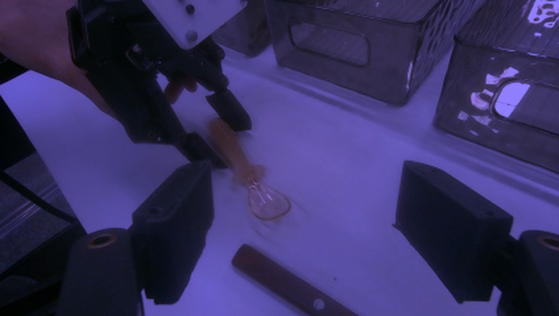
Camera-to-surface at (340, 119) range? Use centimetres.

25.6 cm

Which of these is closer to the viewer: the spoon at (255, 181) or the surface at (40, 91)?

the spoon at (255, 181)

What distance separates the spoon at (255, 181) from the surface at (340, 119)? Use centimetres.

9.5 cm

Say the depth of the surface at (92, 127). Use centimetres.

31.7 cm

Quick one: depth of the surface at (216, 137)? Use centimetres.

25.8 cm

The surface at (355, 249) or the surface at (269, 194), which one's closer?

the surface at (355, 249)

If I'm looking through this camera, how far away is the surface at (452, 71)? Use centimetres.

18.9 cm

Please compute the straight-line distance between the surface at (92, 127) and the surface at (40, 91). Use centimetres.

15.0 cm

